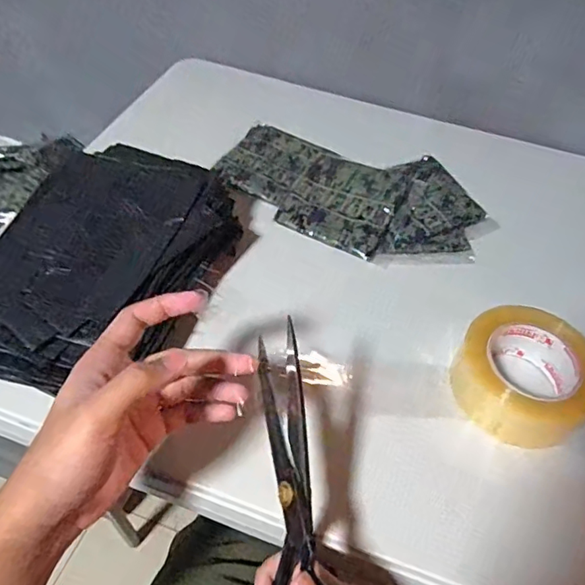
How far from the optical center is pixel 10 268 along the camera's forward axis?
0.47 metres

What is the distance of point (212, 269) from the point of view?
0.54 m

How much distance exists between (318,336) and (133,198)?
228 millimetres

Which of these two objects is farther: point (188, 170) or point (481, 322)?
point (188, 170)

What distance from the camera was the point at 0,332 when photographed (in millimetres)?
427

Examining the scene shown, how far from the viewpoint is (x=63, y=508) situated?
29.0 cm

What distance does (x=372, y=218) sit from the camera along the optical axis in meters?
0.59

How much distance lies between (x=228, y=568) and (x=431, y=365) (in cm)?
27.3

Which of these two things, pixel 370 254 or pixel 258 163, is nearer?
pixel 370 254

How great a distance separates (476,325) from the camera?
463mm

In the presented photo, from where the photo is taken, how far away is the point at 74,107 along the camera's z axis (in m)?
1.15

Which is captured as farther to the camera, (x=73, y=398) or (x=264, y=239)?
(x=264, y=239)

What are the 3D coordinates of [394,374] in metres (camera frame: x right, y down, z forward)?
(0.097, 0.078, 0.487)

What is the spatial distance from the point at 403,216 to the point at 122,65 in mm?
782

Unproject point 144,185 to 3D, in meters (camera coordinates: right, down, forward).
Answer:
(-0.149, -0.107, 0.536)

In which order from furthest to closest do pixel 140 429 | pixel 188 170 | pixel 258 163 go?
pixel 258 163, pixel 188 170, pixel 140 429

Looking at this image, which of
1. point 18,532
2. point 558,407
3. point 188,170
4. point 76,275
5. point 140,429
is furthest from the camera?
point 188,170

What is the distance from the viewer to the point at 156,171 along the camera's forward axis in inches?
21.54

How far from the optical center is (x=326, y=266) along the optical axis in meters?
0.56

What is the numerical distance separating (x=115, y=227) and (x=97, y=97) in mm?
760

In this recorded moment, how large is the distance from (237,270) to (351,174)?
18.8 cm

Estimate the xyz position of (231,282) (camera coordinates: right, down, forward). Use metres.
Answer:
(-0.063, -0.010, 0.540)

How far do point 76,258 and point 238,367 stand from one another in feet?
0.70
